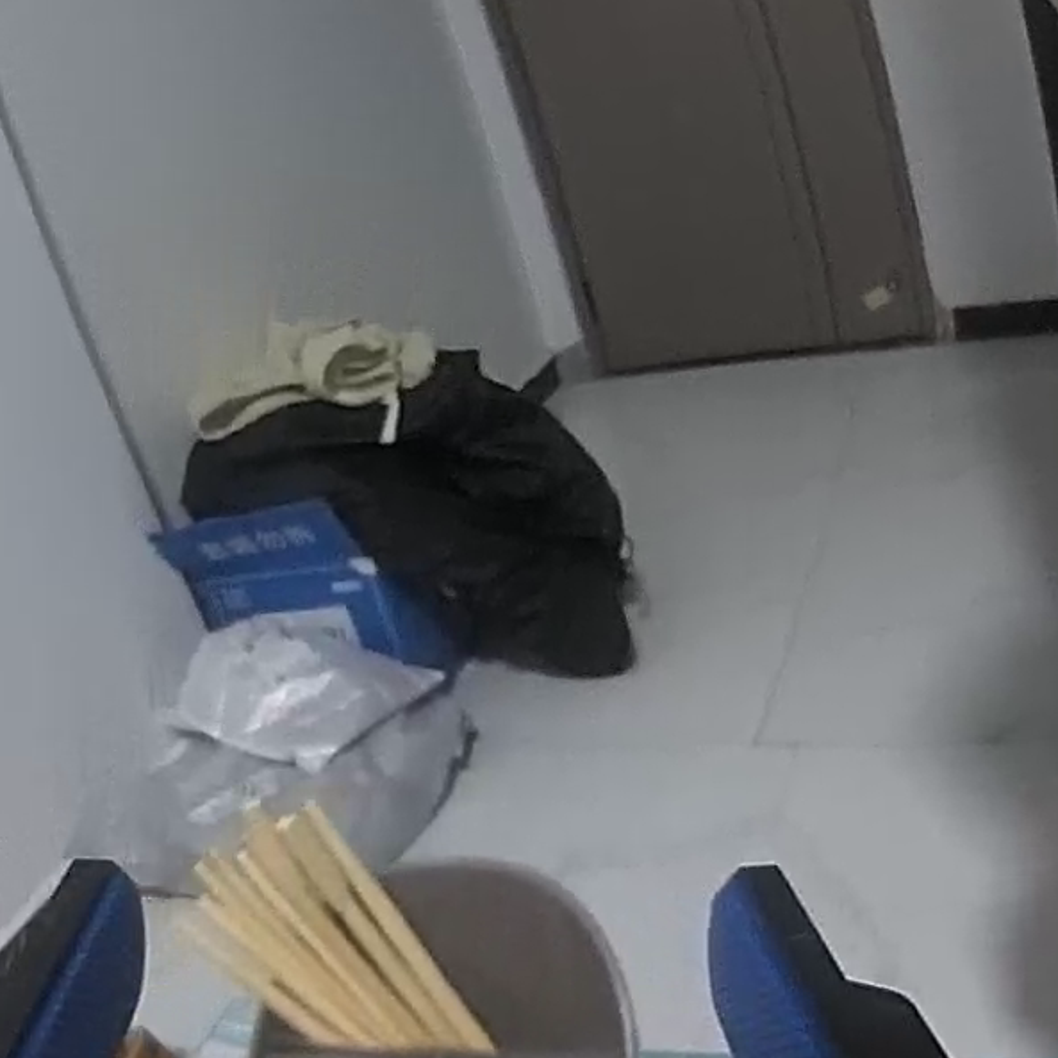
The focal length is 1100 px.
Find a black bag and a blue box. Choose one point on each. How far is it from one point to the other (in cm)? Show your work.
Black bag: at (487, 505), depth ~ 141.3 cm
Blue box: at (259, 561), depth ~ 142.2 cm
Gap in the image plane ~ 30.4 cm
Depth gap = 142.2 - 141.3 = 0.9 cm
Distance = sqrt(gap in the image plane**2 + depth gap**2) = sqrt(30.4**2 + 0.9**2) = 30.4 cm
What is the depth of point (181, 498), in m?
1.515
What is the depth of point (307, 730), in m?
1.291
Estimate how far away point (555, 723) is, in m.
1.413
